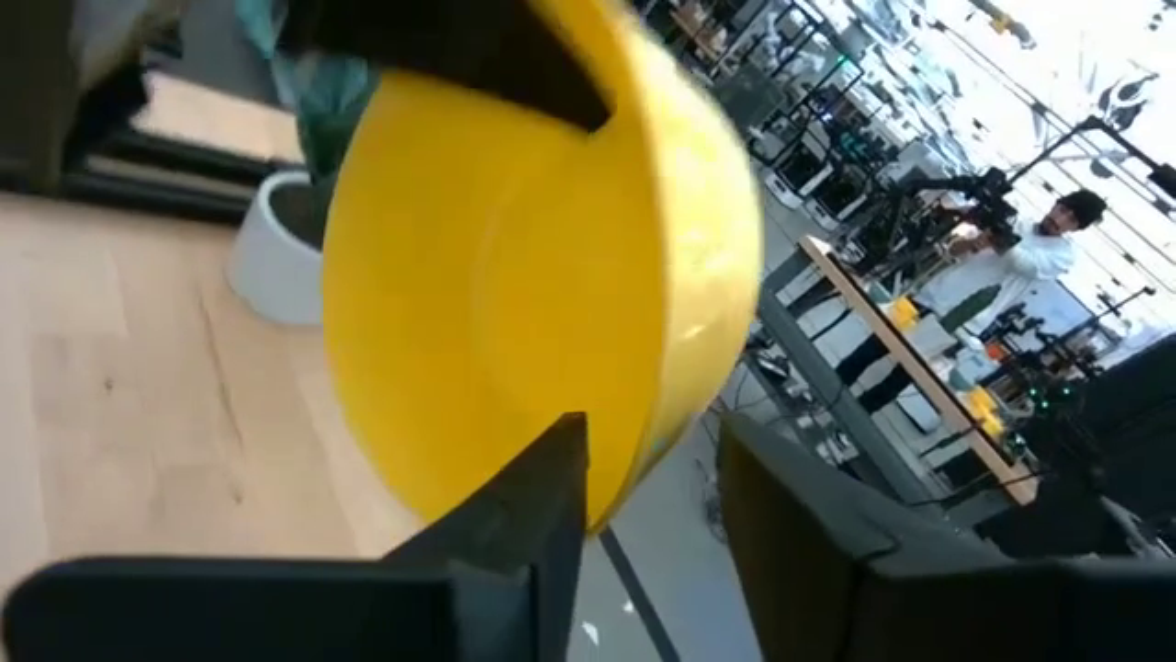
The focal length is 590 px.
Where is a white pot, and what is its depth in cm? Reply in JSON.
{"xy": [276, 265], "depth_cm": 38.8}
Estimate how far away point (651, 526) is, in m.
2.134
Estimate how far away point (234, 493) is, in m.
0.337
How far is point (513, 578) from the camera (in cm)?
5.2
